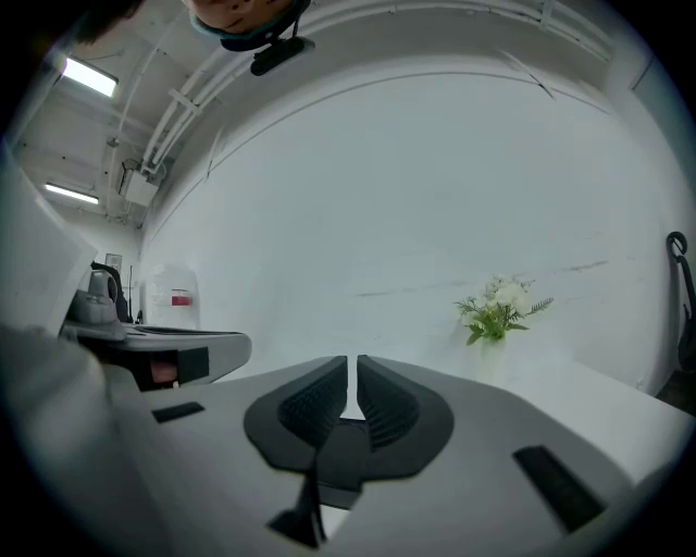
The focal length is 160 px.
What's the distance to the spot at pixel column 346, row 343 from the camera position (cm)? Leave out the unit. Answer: 50
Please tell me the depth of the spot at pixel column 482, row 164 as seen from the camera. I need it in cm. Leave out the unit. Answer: 40
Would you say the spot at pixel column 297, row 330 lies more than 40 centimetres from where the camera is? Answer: yes
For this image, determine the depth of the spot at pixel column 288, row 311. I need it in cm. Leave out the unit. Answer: 57
